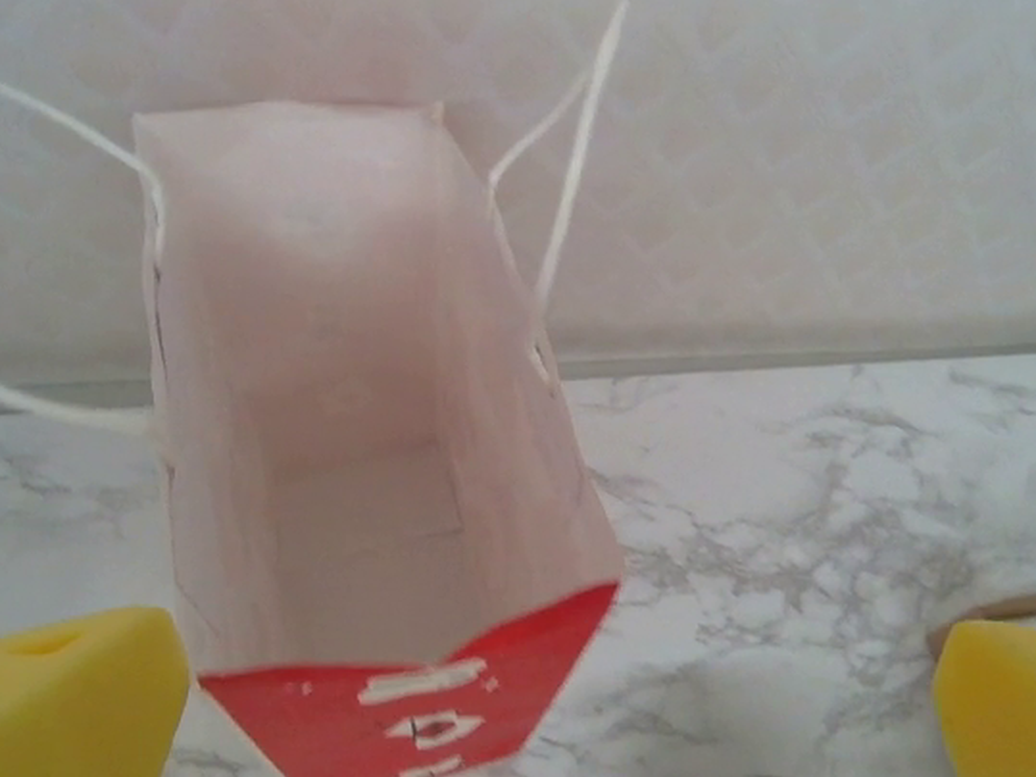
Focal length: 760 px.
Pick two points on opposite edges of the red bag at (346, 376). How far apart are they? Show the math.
Physical span ≈ 30.9 cm
Endpoints: (275, 105), (450, 772)
Apparent span = sqrt((450 - 275)^2 + (772 - 105)^2) = 690 px
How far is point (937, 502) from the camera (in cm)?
54.0
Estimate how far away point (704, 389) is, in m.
0.571
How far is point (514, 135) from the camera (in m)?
0.403
